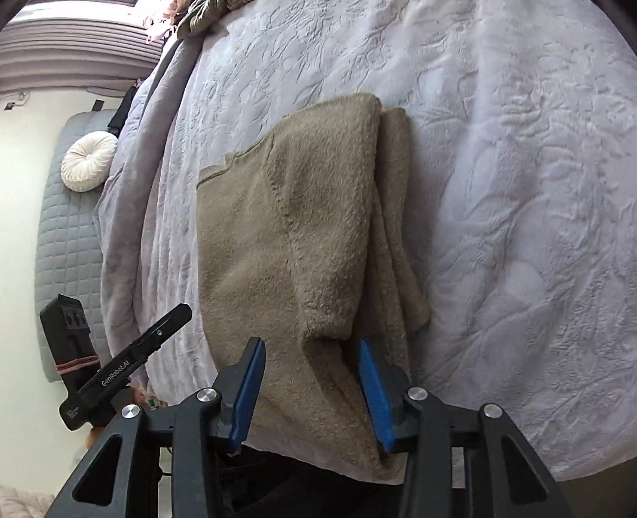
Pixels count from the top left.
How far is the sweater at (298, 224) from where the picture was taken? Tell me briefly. The camera depth at the sweater at (298, 224) is 155 mm.
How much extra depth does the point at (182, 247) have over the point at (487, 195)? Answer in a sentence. Behind the point at (487, 195), at a greater camera distance, sits the point at (182, 247), by 262 mm.
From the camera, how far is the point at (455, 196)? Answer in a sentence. The photo places the point at (455, 196) at a depth of 141 mm.
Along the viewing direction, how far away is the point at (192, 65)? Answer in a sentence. The estimated depth of the point at (192, 65) from the camera is 456 mm.
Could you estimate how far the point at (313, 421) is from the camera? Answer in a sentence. The z-distance from the camera to the point at (313, 421) is 134 mm.
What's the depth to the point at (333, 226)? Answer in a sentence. The point at (333, 226) lies at roughly 137 mm from the camera.
